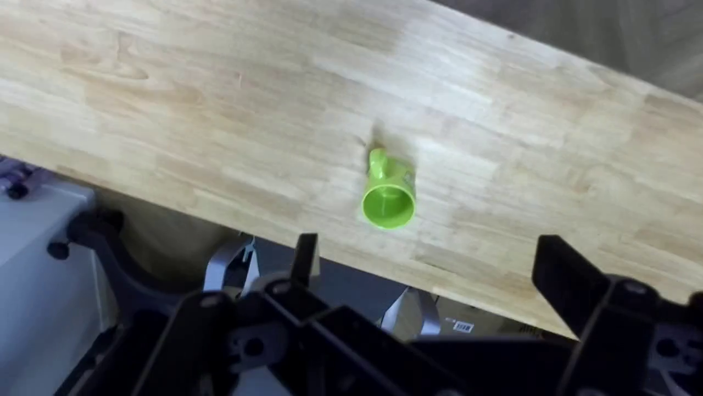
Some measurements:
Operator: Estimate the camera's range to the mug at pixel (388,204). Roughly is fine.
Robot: From the lens, the mug at pixel (388,204) is about 70 centimetres away.
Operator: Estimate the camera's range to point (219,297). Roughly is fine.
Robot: From the lens, point (219,297) is about 11 centimetres away.
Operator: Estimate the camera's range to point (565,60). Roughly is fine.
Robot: From the lens, point (565,60) is about 57 centimetres away.
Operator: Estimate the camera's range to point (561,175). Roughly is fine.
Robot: From the lens, point (561,175) is about 66 centimetres away.
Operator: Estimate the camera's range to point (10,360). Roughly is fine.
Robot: From the lens, point (10,360) is about 151 centimetres away.
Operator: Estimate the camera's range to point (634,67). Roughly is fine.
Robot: From the lens, point (634,67) is about 119 centimetres away.
